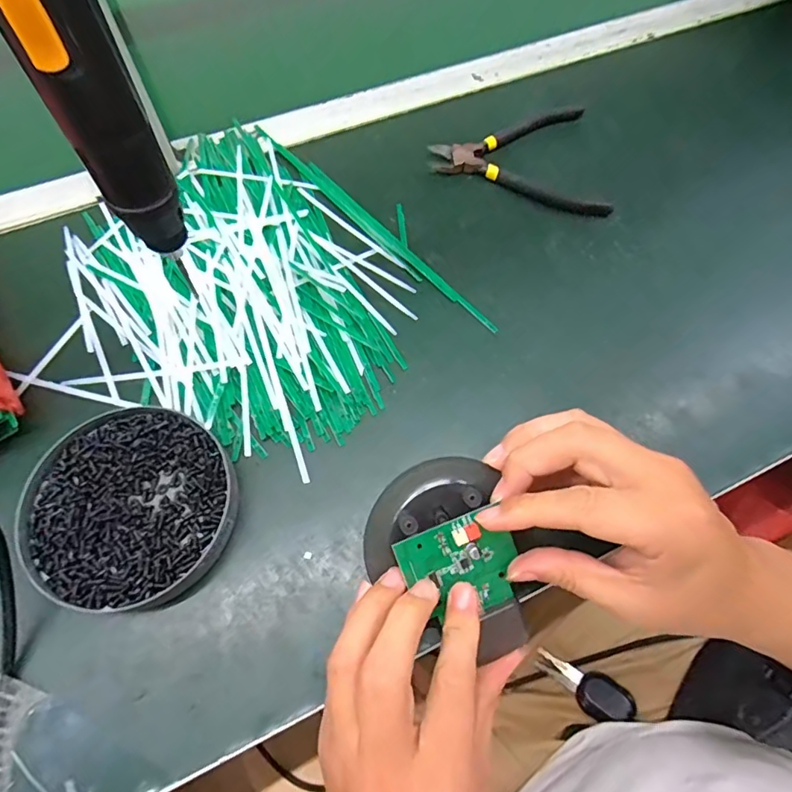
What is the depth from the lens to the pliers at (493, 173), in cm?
42.0
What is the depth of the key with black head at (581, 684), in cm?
40.5
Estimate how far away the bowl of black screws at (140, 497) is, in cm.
28.8
